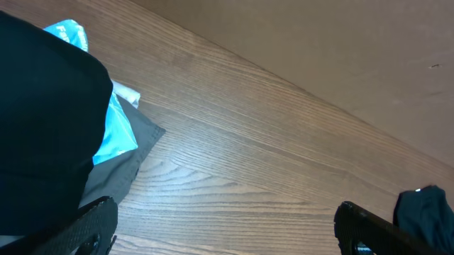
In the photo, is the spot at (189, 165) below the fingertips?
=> no
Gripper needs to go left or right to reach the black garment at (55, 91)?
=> left
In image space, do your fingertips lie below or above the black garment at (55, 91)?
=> below
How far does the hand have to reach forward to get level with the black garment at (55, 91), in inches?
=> 5.8 in
